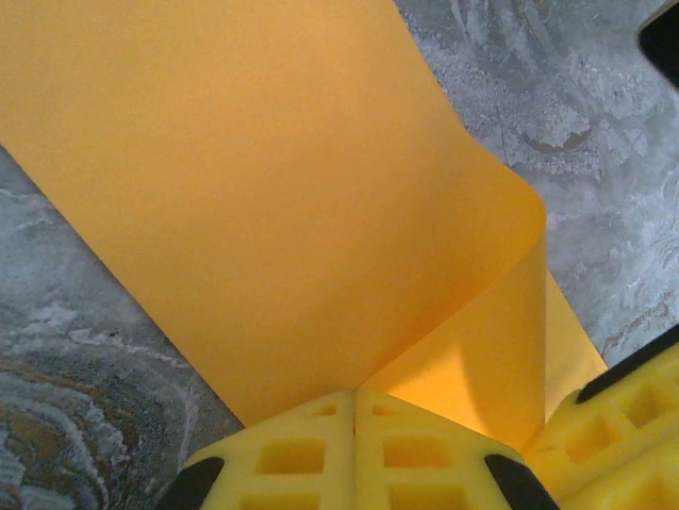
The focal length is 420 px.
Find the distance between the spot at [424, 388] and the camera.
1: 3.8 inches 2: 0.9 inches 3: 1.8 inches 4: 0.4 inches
1

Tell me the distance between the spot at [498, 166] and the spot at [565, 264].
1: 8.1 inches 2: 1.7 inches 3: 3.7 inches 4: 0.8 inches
2

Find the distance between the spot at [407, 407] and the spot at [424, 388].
0.7 inches

